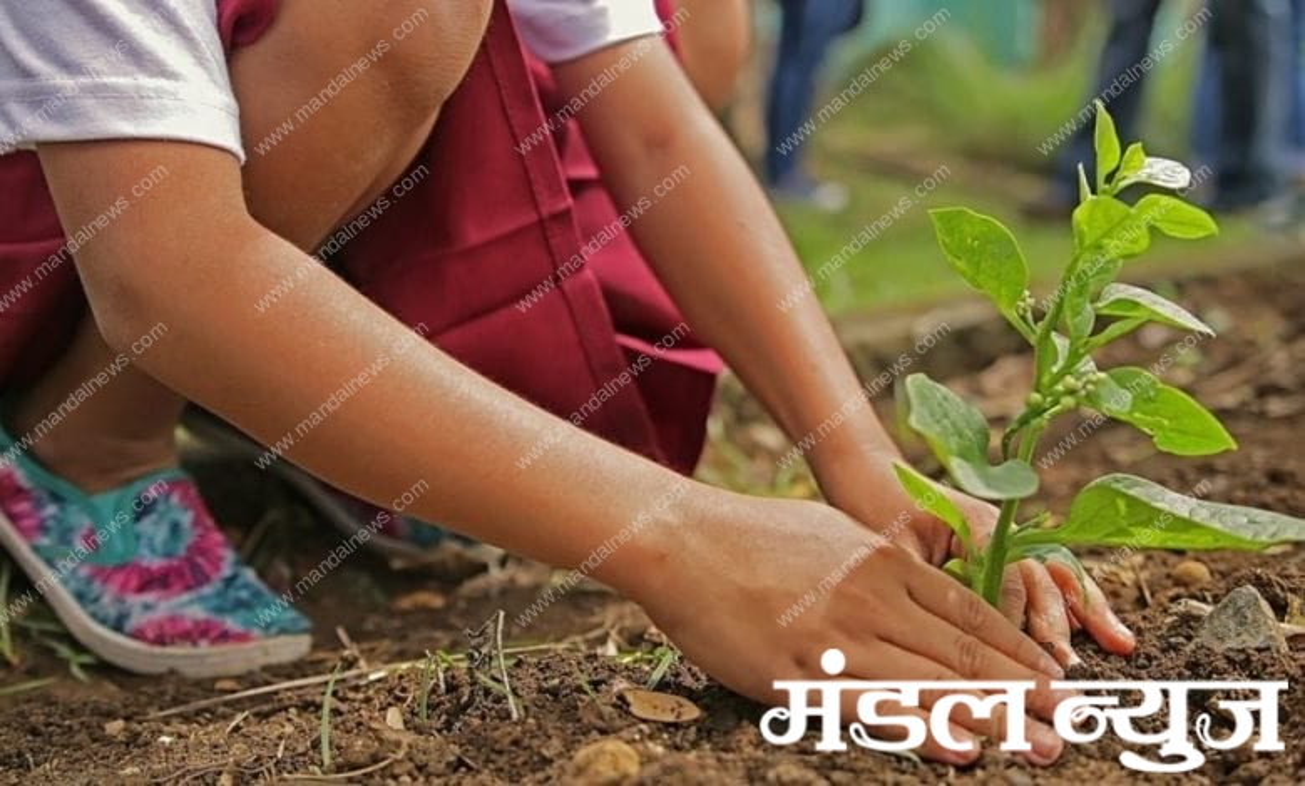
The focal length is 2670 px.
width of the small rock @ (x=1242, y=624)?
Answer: roughly 28 millimetres
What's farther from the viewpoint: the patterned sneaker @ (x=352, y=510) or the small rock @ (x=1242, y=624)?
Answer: the patterned sneaker
